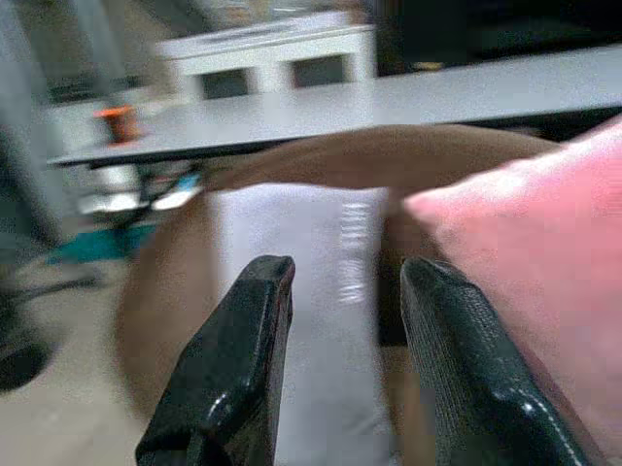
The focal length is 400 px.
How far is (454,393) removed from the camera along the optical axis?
0.209ft

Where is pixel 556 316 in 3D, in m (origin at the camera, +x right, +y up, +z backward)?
(0.200, -0.069, -0.330)

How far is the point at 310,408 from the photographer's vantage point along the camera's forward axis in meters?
0.480

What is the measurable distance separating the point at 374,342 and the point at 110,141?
833 millimetres

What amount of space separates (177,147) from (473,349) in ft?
3.003

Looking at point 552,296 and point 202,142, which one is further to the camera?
point 202,142

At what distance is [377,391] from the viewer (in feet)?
1.714

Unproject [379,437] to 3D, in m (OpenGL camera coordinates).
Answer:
(0.080, -0.258, -0.501)

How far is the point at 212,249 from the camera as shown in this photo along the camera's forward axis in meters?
0.610

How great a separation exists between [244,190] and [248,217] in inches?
2.07

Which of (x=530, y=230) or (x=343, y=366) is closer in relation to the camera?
(x=530, y=230)

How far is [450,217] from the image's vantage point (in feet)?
1.197

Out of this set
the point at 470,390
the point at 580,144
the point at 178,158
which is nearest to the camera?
the point at 470,390

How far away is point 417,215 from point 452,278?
13.31 inches

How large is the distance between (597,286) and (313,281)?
31.1 centimetres

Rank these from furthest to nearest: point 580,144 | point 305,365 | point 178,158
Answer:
point 178,158 → point 305,365 → point 580,144

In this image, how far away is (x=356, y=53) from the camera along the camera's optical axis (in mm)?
1324

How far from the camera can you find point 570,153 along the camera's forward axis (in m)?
0.305

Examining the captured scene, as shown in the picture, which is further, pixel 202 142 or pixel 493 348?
pixel 202 142

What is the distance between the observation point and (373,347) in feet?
1.782

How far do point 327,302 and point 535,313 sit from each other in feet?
0.824

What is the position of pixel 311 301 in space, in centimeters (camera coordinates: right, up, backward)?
(-0.6, -8.8, -51.5)

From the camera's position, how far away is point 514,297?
0.347 m
